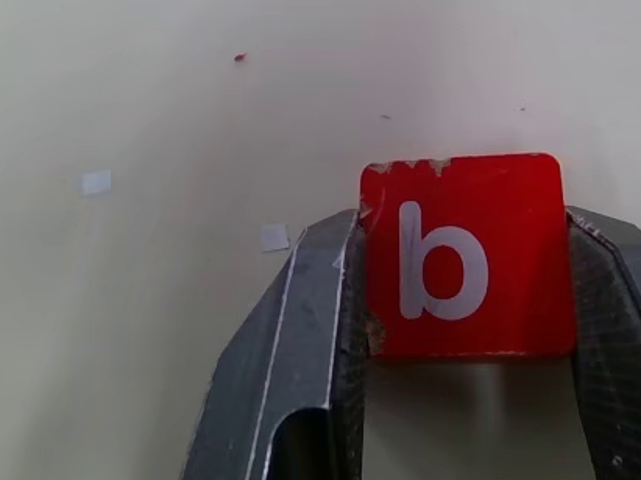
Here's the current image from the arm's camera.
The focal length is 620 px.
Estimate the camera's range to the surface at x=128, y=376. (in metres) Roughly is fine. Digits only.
0.10
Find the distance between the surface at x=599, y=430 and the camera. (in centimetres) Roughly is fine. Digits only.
8
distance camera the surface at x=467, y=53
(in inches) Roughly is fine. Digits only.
5
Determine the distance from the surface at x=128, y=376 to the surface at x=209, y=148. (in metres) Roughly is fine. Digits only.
0.04
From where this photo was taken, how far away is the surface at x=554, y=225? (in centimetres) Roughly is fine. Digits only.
9
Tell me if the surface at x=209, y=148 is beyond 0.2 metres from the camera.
nope
